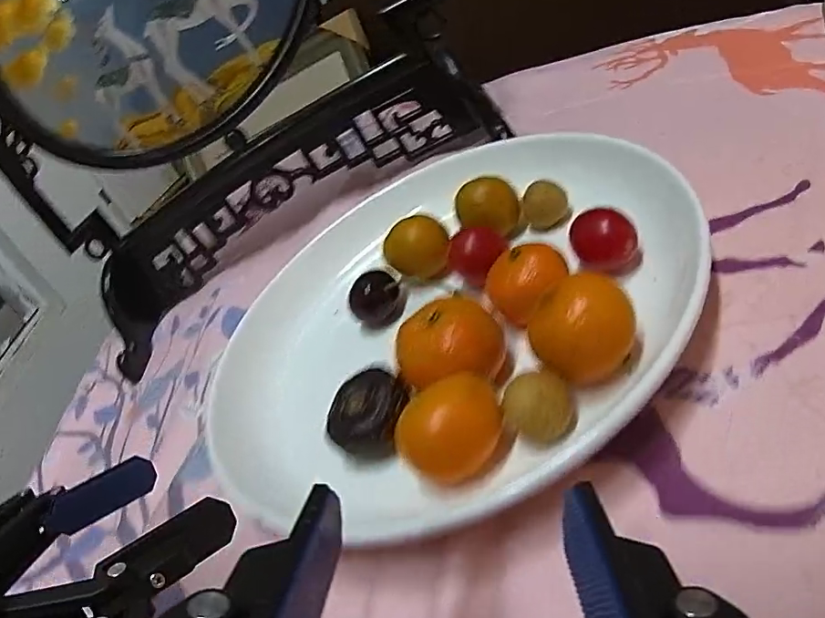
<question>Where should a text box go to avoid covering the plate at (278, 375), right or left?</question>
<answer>right</answer>
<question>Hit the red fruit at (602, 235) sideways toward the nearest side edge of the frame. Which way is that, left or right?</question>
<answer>right</answer>
